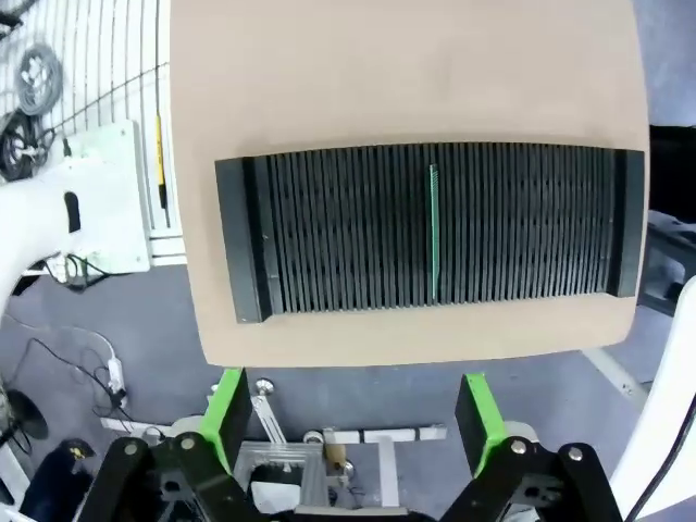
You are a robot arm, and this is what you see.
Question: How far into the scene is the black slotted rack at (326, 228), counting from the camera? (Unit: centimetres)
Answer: Approximately 41.0 centimetres.

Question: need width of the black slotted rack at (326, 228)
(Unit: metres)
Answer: 0.177 metres or so.

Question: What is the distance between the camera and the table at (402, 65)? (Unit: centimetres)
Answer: About 37.9 centimetres from the camera.

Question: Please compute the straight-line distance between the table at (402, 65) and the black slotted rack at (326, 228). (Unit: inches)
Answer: Somewhere around 7.8 inches.

